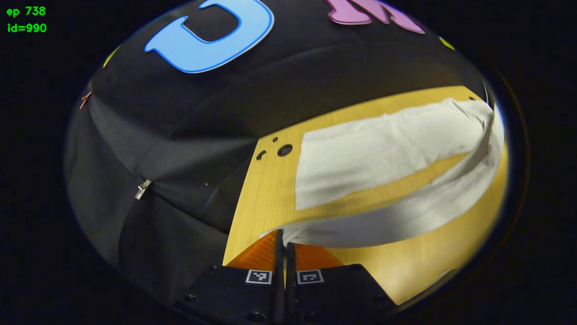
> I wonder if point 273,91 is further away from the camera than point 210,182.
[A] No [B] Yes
A
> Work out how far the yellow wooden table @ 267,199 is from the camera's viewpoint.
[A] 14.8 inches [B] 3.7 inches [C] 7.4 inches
A
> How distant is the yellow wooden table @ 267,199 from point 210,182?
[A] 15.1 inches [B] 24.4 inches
A
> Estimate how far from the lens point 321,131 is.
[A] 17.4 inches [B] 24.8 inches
A
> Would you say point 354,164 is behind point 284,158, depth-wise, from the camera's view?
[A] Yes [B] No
B
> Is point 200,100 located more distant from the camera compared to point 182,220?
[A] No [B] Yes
A
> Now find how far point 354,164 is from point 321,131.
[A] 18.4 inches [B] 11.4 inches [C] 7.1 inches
C
